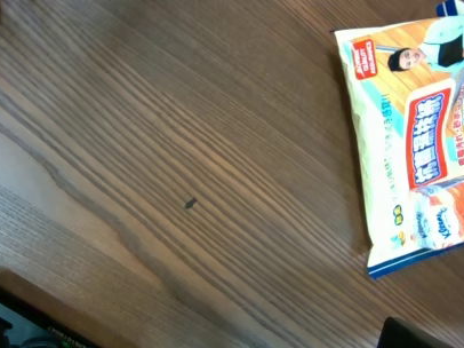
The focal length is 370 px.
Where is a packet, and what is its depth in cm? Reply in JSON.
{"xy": [407, 61], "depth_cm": 28.7}
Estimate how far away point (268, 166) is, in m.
0.34
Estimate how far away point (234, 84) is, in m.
0.33
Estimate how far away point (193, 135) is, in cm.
33.1
